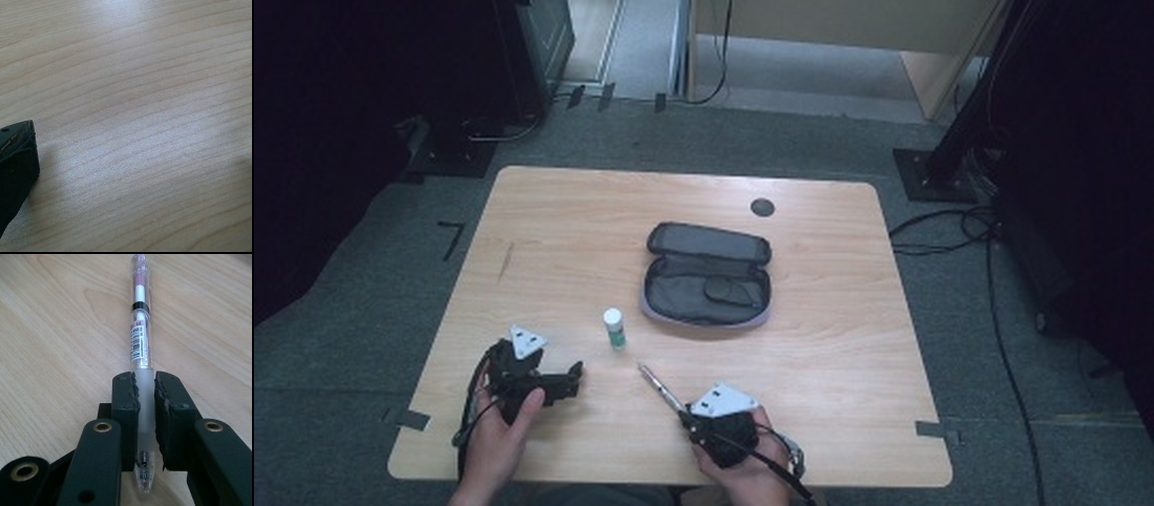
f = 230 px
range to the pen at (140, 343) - 0.104 metres
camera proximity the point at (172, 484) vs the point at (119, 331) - the point at (172, 484)
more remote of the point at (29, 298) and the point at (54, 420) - the point at (29, 298)
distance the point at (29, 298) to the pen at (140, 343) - 0.101 metres
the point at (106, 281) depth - 0.161 metres
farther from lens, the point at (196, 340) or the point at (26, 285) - the point at (26, 285)
